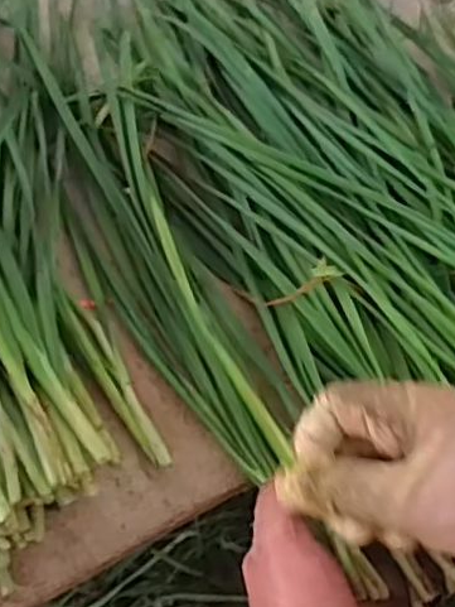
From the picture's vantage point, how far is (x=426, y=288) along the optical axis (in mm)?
397

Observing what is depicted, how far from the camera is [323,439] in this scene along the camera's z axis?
1.040 feet

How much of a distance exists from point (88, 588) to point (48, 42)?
1.518 ft

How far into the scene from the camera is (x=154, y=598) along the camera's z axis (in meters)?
0.660

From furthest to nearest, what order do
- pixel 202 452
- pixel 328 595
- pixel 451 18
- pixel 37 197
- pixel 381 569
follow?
pixel 451 18 > pixel 37 197 > pixel 202 452 > pixel 381 569 > pixel 328 595

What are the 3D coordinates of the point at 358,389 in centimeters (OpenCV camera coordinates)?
(5.3, 3.5, 31.6)

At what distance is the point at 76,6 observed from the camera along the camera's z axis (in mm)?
522

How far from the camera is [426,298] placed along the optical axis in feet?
1.295

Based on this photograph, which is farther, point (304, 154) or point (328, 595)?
point (304, 154)

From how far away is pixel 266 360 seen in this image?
1.319 ft

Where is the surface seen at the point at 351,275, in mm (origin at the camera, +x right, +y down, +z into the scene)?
(63, -14, 395)

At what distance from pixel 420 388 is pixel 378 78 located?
22.5 cm

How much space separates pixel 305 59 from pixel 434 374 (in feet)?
0.692

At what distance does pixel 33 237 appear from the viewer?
1.366 feet

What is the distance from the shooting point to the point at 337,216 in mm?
416

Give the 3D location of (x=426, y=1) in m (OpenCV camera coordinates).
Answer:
(0.130, -0.196, 0.519)

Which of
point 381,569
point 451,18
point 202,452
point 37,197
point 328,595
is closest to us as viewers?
point 328,595

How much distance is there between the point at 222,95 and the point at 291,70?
4.3cm

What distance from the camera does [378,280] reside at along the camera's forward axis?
40.0cm

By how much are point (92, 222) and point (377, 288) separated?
0.537 feet

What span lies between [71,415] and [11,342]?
0.042 metres

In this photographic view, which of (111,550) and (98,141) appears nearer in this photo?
(111,550)

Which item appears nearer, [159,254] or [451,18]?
[159,254]
